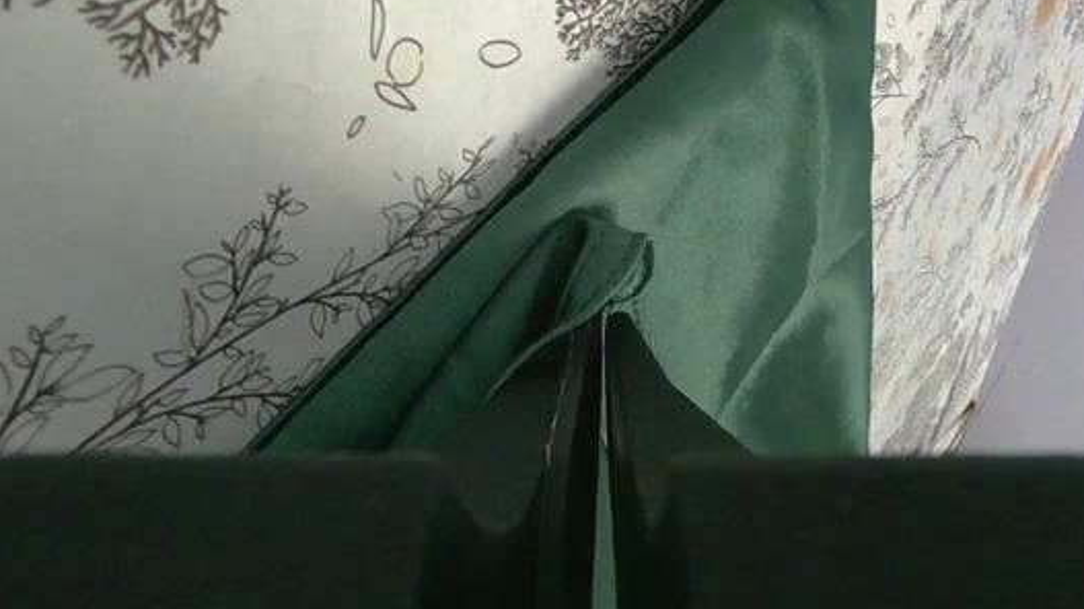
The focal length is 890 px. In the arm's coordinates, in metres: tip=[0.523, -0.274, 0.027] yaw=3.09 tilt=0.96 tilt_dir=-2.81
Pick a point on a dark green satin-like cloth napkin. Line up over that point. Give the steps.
Dark green satin-like cloth napkin: at (685, 217)
Where the gripper would land: (557, 299)
Offset right in the picture: about 0.028 m
Offset up in the picture: about 0.006 m
Picture right, in the arm's axes = (cos(yaw), sin(yaw)) = (cos(3.09), sin(3.09)) = (-0.999, 0.052)
Picture up, in the arm's axes = (-sin(yaw), cos(yaw)) = (-0.052, -0.999)
Move = offset right * picture right + offset up * picture up = 0.028 * (-0.999, 0.052) + 0.006 * (-0.052, -0.999) = (-0.028, -0.005) m
New position = tip + move = (0.523, -0.274) + (-0.028, -0.005) = (0.495, -0.279) m
Length of the move = sqrt((-0.028)^2 + (-0.005)^2) = 0.028 m
Lined up before moving (within 0.02 m)? 0.028 >= 0.02, so no
